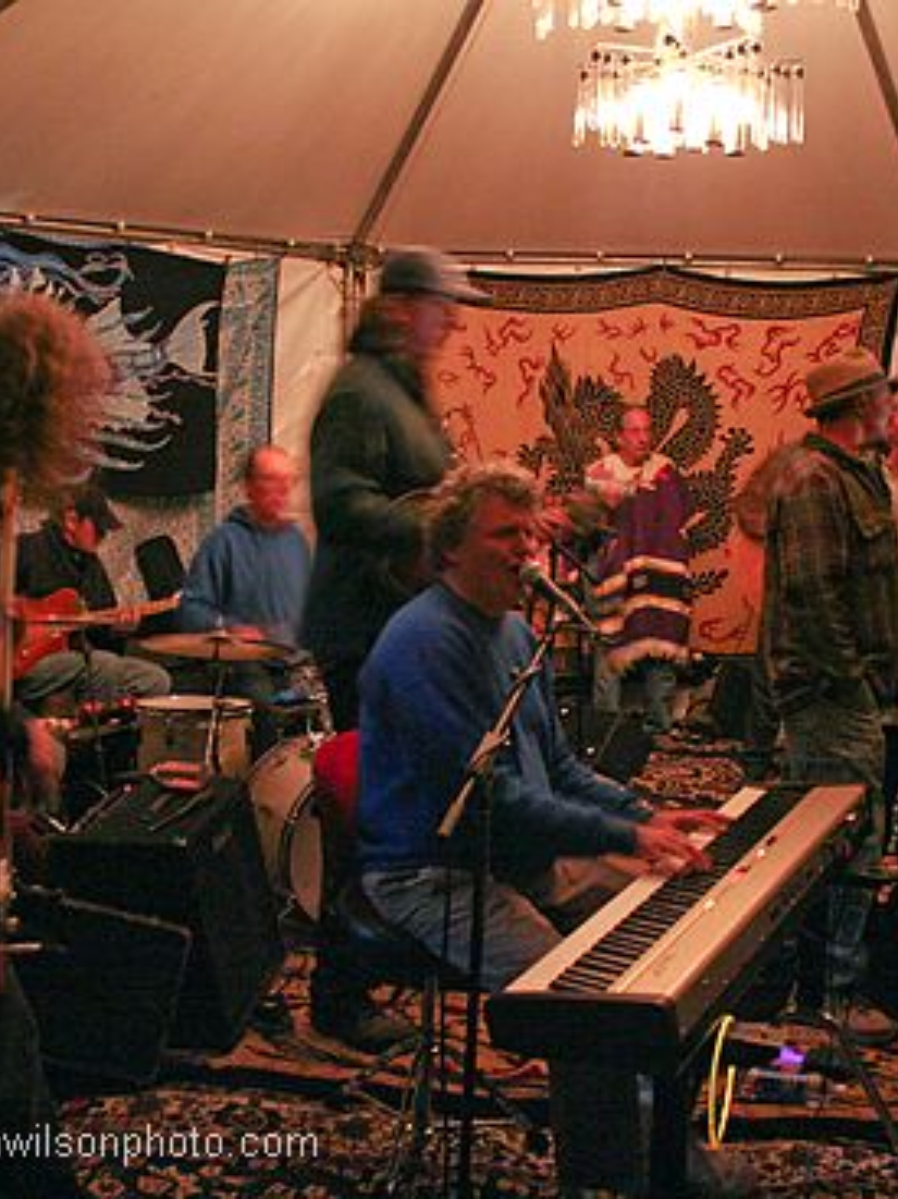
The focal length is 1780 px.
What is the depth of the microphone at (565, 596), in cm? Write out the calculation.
Edges: (522, 565), (600, 634)
Real size parallel to the image plane ≈ 16.8 cm
Size in pixels = sqrt((600 - 522)^2 + (634 - 565)^2) = 104 px
Distance from the camera = focal length * real size / size in pixels = 1780 * 16.8 / 104 = 287.5 cm
